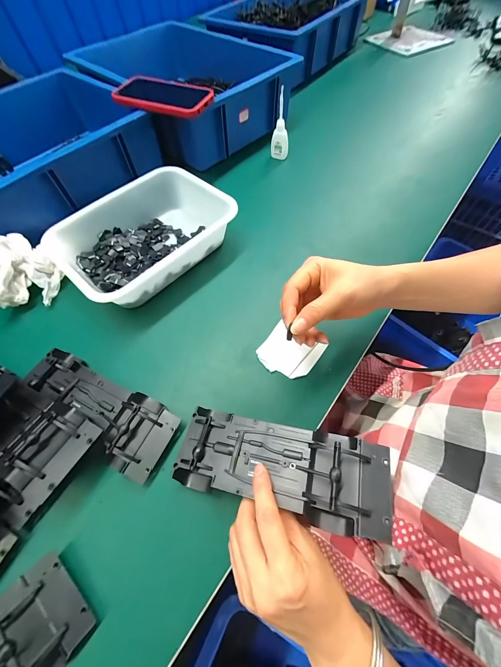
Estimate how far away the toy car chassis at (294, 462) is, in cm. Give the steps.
Edge pixels: (177, 453), (392, 496)
Physical size ≈ 20.4 cm
Size in pixels = √((392 - 177)² + (496 - 453)²) = 219 px
Focal length ≈ 260 px
Depth = focal length × physical size / size in pixels = 260 × 20.4 / 219 = 24.2 cm
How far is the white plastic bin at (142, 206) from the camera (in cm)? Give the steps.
Edge pixels: (74, 285), (210, 184)
Physical size ≈ 26.3 cm
Size in pixels = √((210 - 74)² + (285 - 184)²) = 169 px
Depth = focal length × physical size / size in pixels = 260 × 26.3 / 169 = 40.5 cm
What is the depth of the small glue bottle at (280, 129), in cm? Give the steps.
Edge pixels: (281, 85), (281, 160)
Physical size ≈ 14.8 cm
Size in pixels = 160 - 85 = 75 px
Depth = focal length × physical size / size in pixels = 260 × 14.8 / 75 = 51.3 cm
